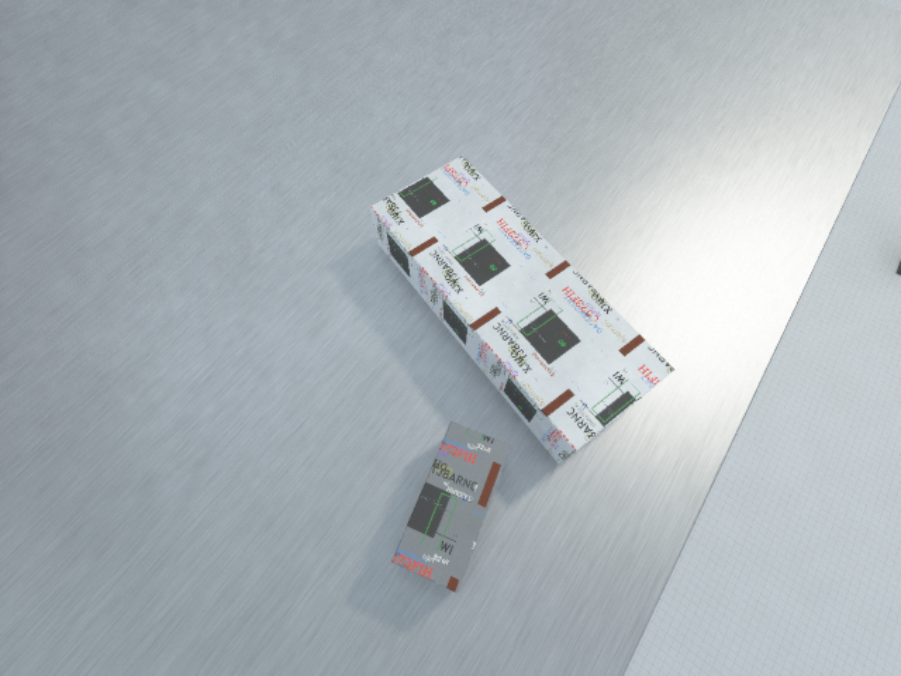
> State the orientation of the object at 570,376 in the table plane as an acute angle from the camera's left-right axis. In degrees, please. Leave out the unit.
53
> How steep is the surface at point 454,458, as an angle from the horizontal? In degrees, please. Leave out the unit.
0
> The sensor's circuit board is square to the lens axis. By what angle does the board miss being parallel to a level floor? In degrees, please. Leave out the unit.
24
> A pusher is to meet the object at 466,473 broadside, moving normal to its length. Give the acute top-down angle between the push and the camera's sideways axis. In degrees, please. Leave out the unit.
21
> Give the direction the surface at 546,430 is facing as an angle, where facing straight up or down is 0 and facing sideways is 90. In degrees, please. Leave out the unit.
90
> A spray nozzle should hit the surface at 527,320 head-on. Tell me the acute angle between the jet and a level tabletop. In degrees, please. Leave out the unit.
90
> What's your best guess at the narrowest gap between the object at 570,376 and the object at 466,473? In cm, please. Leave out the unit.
2.8
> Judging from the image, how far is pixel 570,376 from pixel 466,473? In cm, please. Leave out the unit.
9.5
